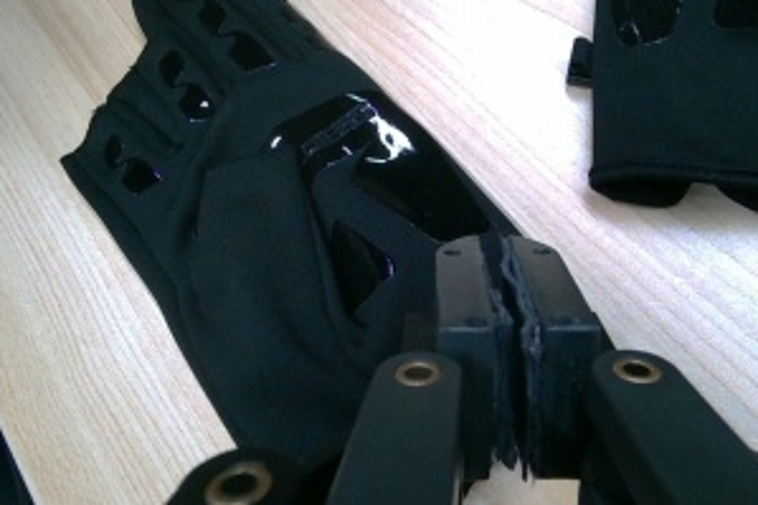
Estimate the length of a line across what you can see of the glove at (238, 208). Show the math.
Physical span ~ 9.6 cm
Opposite edges: (154, 293), (367, 79)
Apparent span = sqrt((367 - 154)**2 + (293 - 79)**2) = 302 px
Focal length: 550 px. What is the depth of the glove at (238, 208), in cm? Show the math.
Distance from the camera = focal length * physical span / apparent span = 550 * 9.6 / 302 = 17.5 cm
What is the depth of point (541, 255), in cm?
9.7
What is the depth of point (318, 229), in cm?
16.2
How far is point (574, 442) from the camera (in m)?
0.077
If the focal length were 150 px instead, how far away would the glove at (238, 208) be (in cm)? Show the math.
Distance from the camera = focal length * physical span / apparent span = 150 * 9.6 / 302 = 4.8 cm
